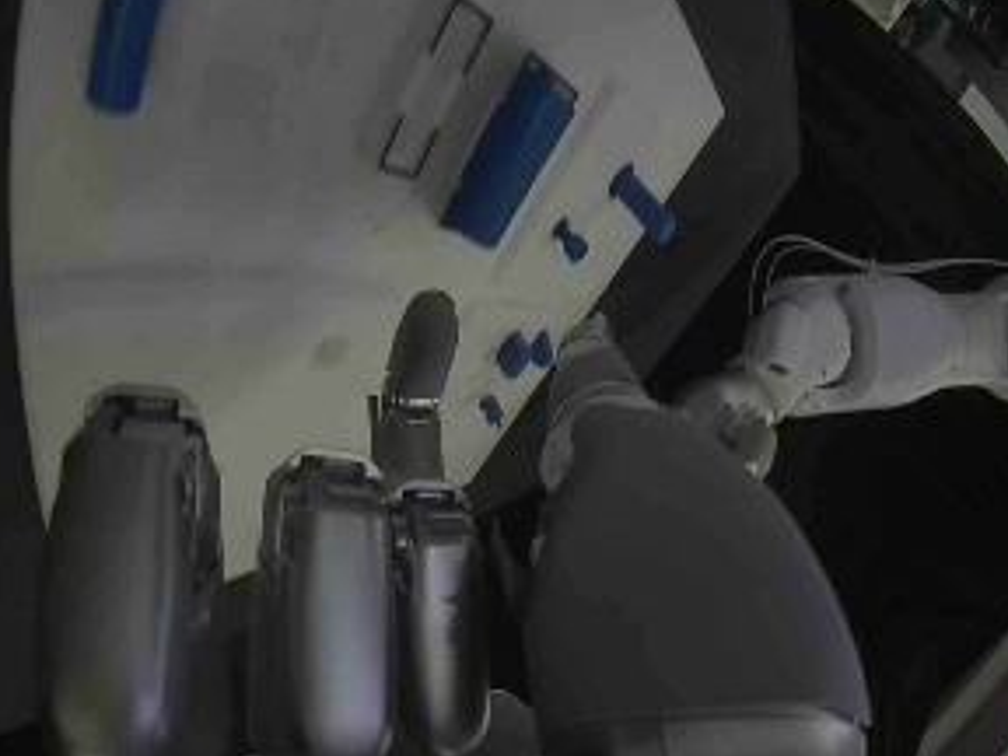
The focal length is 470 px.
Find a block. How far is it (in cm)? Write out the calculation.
Location: (512, 145)
Edge pixels: (481, 137), (541, 173)
Size in the image = √((541 - 481)² + (173 - 137)²) = 70 px
Real size ≈ 2.7 cm
Depth = focal length × real size / size in the image = 470 × 2.7 / 70 = 18.1 cm
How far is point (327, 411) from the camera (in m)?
0.235
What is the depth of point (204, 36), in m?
0.098
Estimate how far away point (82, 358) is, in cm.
12.1
